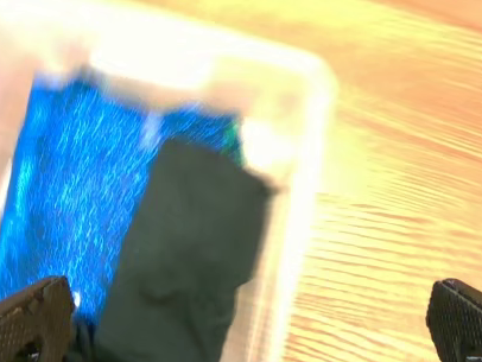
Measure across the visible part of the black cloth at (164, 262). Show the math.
True size ≈ 9.6 cm
Opposite edges: (122, 249), (239, 285)
Apparent size = √((239 − 122)² + (285 − 249)²) = 122 px
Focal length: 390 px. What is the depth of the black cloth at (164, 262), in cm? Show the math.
Distance = focal length × true size ÷ apparent size = 390 × 9.6 ÷ 122 = 30.7 cm
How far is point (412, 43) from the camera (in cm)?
44.8
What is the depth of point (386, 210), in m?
0.40
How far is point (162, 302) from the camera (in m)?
0.29
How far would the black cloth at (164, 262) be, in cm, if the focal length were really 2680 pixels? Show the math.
Distance = focal length × true size ÷ apparent size = 2680 × 9.6 ÷ 122 = 210.9 cm
